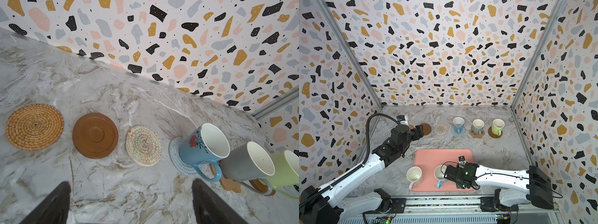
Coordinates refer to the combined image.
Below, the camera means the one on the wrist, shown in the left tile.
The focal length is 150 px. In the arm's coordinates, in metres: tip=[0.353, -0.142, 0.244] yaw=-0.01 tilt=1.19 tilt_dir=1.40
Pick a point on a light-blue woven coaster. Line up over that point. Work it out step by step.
Light-blue woven coaster: at (175, 152)
Where the gripper would land: (81, 221)
Offset right in the image ≈ 0.229 m
Offset up in the image ≈ 0.150 m
Image right, in the arm's axes = (cos(yaw), sin(yaw)) = (cos(-0.01), sin(-0.01)) = (1.000, -0.010)
Image up, in the arm's axes = (-sin(yaw), cos(yaw)) = (0.010, 1.000)
Move = offset right × image right + offset up × image up = 0.229 × (1.000, -0.010) + 0.150 × (0.010, 1.000) = (0.231, 0.148) m
Goal = tip + move = (0.353, -0.142) + (0.231, 0.148) = (0.584, 0.006) m
Length of the move = √(0.231² + 0.148²) = 0.274 m
Lined up already (within 0.02 m)? 0.274 ≥ 0.02, so no
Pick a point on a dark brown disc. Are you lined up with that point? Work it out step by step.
Dark brown disc: at (95, 134)
Where the gripper would land: (81, 221)
Offset right in the image ≈ 0.000 m
Offset up in the image ≈ 0.158 m
Image right, in the arm's axes = (cos(yaw), sin(yaw)) = (cos(-0.01), sin(-0.01)) = (1.000, -0.010)
Image up, in the arm's axes = (-sin(yaw), cos(yaw)) = (0.010, 1.000)
Move = offset right × image right + offset up × image up = 0.000 × (1.000, -0.010) + 0.158 × (0.010, 1.000) = (0.002, 0.158) m
Goal = tip + move = (0.353, -0.142) + (0.002, 0.158) = (0.355, 0.016) m
Length of the move = √(0.002² + 0.158²) = 0.158 m
Lined up (within 0.02 m)? 0.158 ≥ 0.02, so no
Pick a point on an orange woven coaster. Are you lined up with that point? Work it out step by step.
Orange woven coaster: at (35, 126)
Where the gripper would land: (81, 221)
Offset right in the image ≈ -0.131 m
Offset up in the image ≈ 0.155 m
Image right, in the arm's axes = (cos(yaw), sin(yaw)) = (cos(-0.01), sin(-0.01)) = (1.000, -0.010)
Image up, in the arm's axes = (-sin(yaw), cos(yaw)) = (0.010, 1.000)
Move = offset right × image right + offset up × image up = -0.131 × (1.000, -0.010) + 0.155 × (0.010, 1.000) = (-0.129, 0.156) m
Goal = tip + move = (0.353, -0.142) + (-0.129, 0.156) = (0.224, 0.014) m
Length of the move = √((-0.129)² + 0.156²) = 0.202 m
Lined up (within 0.02 m)? 0.202 ≥ 0.02, so no
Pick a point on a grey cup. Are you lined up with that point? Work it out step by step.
Grey cup: at (246, 160)
Where the gripper would land: (81, 221)
Offset right in the image ≈ 0.368 m
Offset up in the image ≈ 0.112 m
Image right, in the arm's axes = (cos(yaw), sin(yaw)) = (cos(-0.01), sin(-0.01)) = (1.000, -0.010)
Image up, in the arm's axes = (-sin(yaw), cos(yaw)) = (0.010, 1.000)
Move = offset right × image right + offset up × image up = 0.368 × (1.000, -0.010) + 0.112 × (0.010, 1.000) = (0.369, 0.108) m
Goal = tip + move = (0.353, -0.142) + (0.369, 0.108) = (0.722, -0.034) m
Length of the move = √(0.369² + 0.108²) = 0.384 m
Lined up (within 0.02 m)? 0.384 ≥ 0.02, so no
